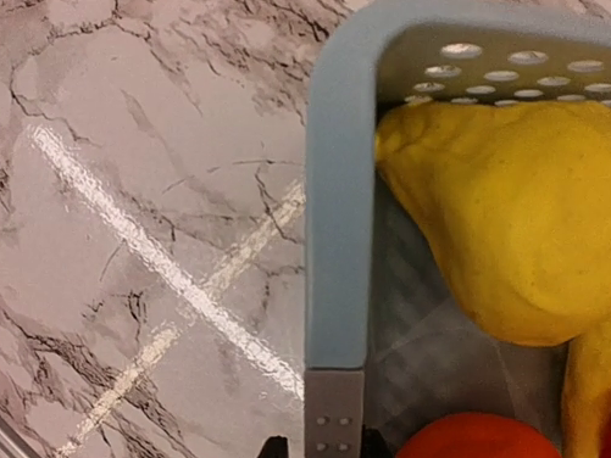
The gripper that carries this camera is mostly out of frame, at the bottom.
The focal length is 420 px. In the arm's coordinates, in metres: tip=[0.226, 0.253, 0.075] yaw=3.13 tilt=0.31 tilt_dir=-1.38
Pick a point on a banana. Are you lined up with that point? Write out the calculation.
Banana: pixel (606, 401)
Where the gripper would land: (315, 453)
Error right in the picture ≈ 0.107 m
Error up in the picture ≈ -0.013 m (measured parallel to the ground, though from here the point appears above the landing spot)
Picture right, in the arm's axes = (cos(yaw), sin(yaw)) = (cos(3.13), sin(3.13)) = (-1.000, 0.012)
Picture up, in the arm's axes = (-sin(yaw), cos(yaw)) = (-0.012, -1.000)
Move = error right × picture right + error up × picture up = 0.107 × (-1.000, 0.012) + (-0.013) × (-0.012, -1.000) = (-0.107, 0.014) m
Target = tip + move = (0.226, 0.253) + (-0.107, 0.014) = (0.119, 0.267) m
Distance to move = √((-0.107)² + 0.014²) = 0.108 m
Lined up (within 0.02 m)? 0.108 ≥ 0.02, so no
